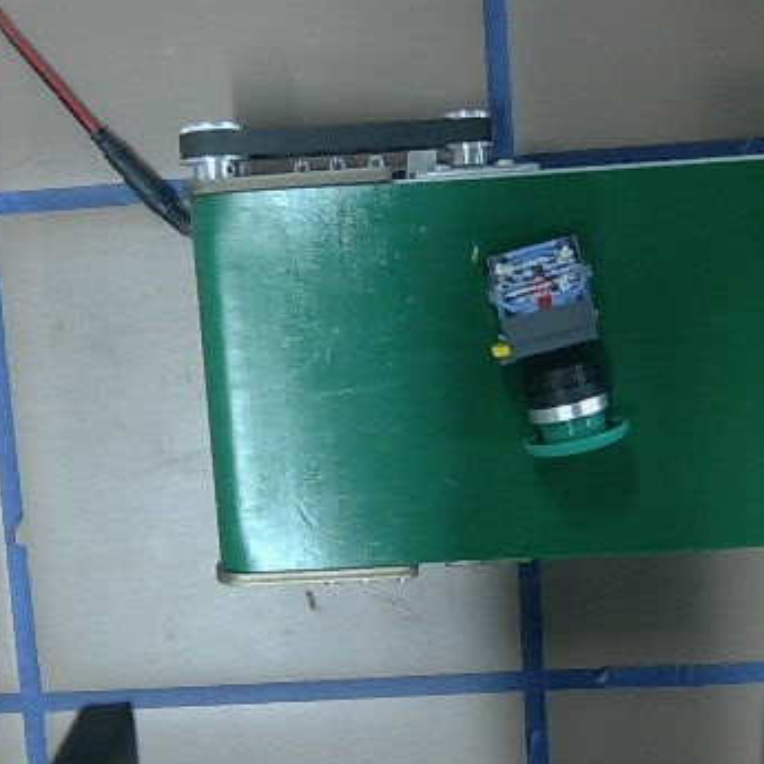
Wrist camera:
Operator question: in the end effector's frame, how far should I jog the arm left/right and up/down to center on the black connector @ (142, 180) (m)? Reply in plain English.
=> In the gripper's own frame, pointing the fingers straight at the black connector @ (142, 180) calls for a shift of 0.113 m to the left and 0.100 m up.
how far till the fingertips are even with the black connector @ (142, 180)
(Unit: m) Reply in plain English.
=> Measured along the approach axis, the fingertips are short of the black connector @ (142, 180) by 0.311 m.
